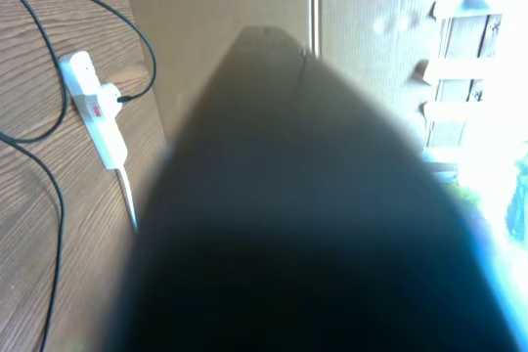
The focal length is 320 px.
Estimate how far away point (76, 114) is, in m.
0.511
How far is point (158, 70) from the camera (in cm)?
83.6
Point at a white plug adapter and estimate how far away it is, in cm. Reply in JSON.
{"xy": [94, 97], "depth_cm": 49.4}
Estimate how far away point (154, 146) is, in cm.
83.3
